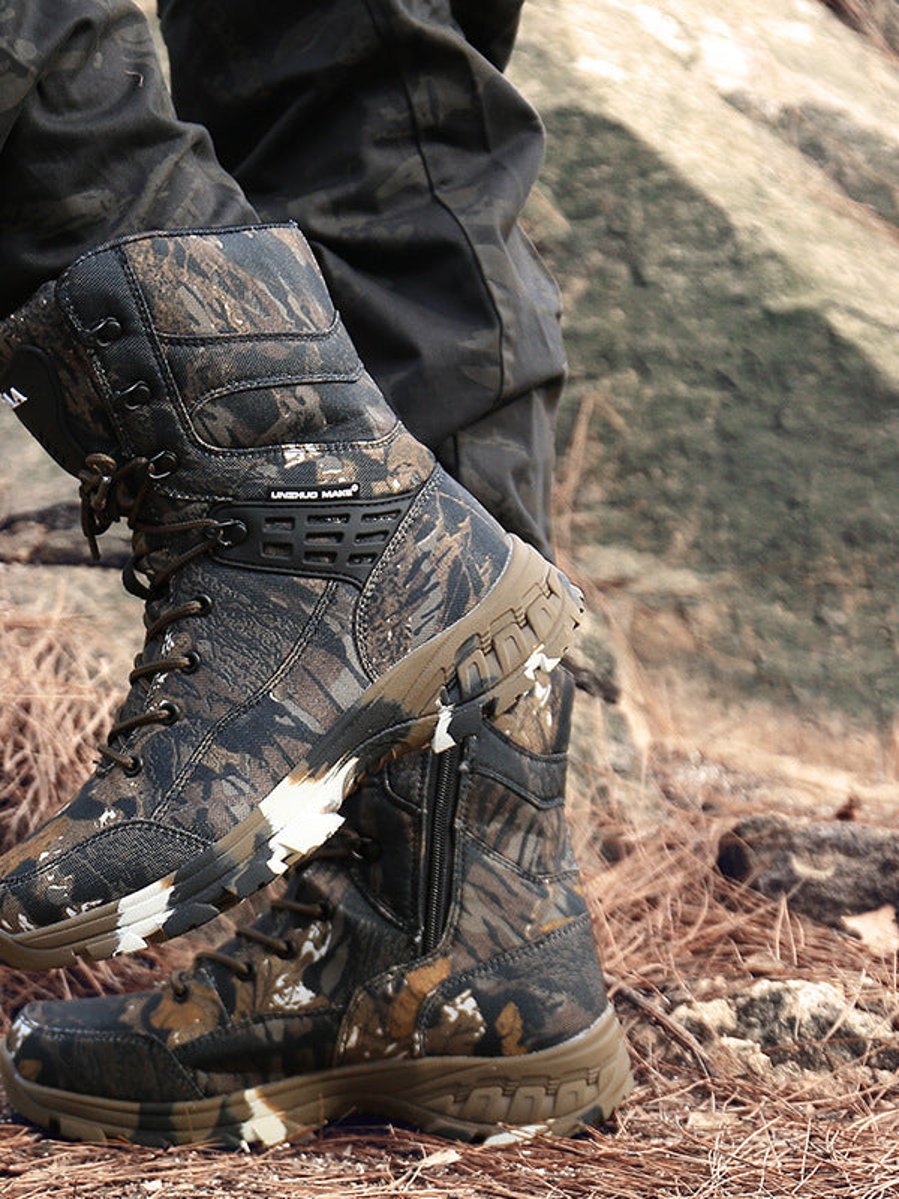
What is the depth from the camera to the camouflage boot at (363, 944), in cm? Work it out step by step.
Edges: (7, 1095), (565, 782)
True size parallel to the image plane ≈ 27.4 cm
Size in pixels = sqrt((565 - 7)^2 + (1095 - 782)^2) = 640 px
Focal length ≈ 7960 px
Distance from the camera = focal length * true size / size in pixels = 7960 * 27.4 / 640 = 340.8 cm
